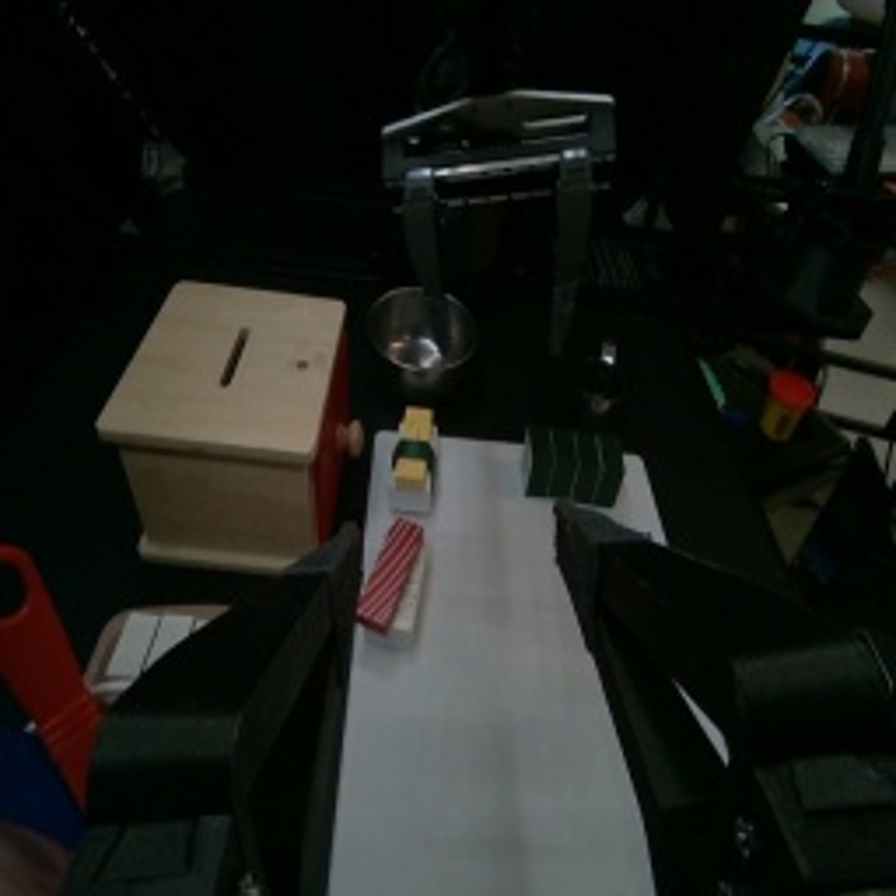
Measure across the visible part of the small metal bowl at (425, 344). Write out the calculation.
Real size ≈ 10.8 cm
Edges: (372, 343), (474, 343)
Apparent size = 474 - 372 = 102 px
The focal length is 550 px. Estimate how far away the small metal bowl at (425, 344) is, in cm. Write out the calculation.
Depth = focal length × real size / apparent size = 550 × 10.8 / 102 = 58.2 cm
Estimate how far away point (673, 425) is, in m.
0.58
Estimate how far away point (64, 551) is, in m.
0.42
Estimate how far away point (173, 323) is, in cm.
42.2
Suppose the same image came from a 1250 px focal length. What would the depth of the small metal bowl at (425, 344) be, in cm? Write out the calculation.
Depth = focal length × real size / apparent size = 1250 × 10.8 / 102 = 132.4 cm
